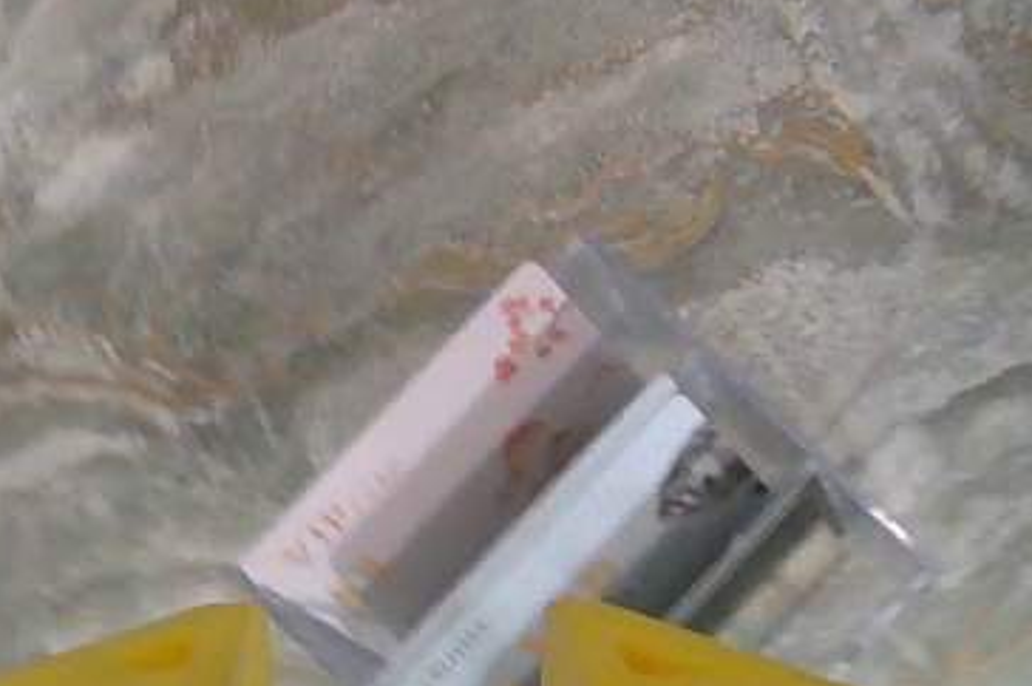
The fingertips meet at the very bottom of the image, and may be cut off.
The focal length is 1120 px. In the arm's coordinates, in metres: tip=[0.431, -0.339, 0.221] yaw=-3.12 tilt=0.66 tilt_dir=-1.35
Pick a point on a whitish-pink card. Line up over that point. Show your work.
Whitish-pink card: at (446, 415)
Going straight down, the gripper lands at: (511, 553)
Gap right in the picture ≈ -0.012 m
Gap up in the picture ≈ 0.027 m
Picture right, in the arm's axes = (cos(yaw), sin(yaw)) = (cos(-3.12), sin(-3.12)) = (-1.000, -0.022)
Picture up, in the arm's axes = (-sin(yaw), cos(yaw)) = (0.022, -1.000)
Move = gap right × picture right + gap up × picture up = -0.012 × (-1.000, -0.022) + 0.027 × (0.022, -1.000) = (0.013, -0.027) m
New position = tip + move = (0.431, -0.339) + (0.013, -0.027) = (0.444, -0.366) m
Length of the move = √(0.013² + (-0.027)²) = 0.030 m
Already lined up (within 0.02 m)? 0.030 ≥ 0.02, so no
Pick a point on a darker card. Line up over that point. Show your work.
Darker card: at (673, 514)
Going straight down, the gripper lands at: (511, 553)
Gap right in the picture ≈ 0.033 m
Gap up in the picture ≈ 0.007 m
Picture right, in the arm's axes = (cos(yaw), sin(yaw)) = (cos(-3.12), sin(-3.12)) = (-1.000, -0.022)
Picture up, in the arm's axes = (-sin(yaw), cos(yaw)) = (0.022, -1.000)
Move = gap right × picture right + gap up × picture up = 0.033 × (-1.000, -0.022) + 0.007 × (0.022, -1.000) = (-0.033, -0.008) m
New position = tip + move = (0.431, -0.339) + (-0.033, -0.008) = (0.398, -0.347) m
Length of the move = √((-0.033)² + (-0.008)²) = 0.034 m
Already lined up (within 0.02 m)? 0.034 ≥ 0.02, so no
